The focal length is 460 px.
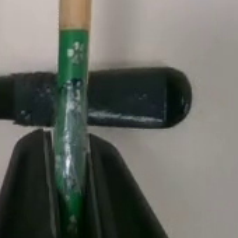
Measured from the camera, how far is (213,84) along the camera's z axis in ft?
0.582

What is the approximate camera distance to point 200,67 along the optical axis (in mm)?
180

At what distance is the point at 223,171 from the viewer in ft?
0.592

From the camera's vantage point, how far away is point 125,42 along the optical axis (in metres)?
0.185

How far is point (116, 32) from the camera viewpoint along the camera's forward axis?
7.28 inches

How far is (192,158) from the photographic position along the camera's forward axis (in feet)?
0.589

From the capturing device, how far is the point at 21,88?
0.164 metres
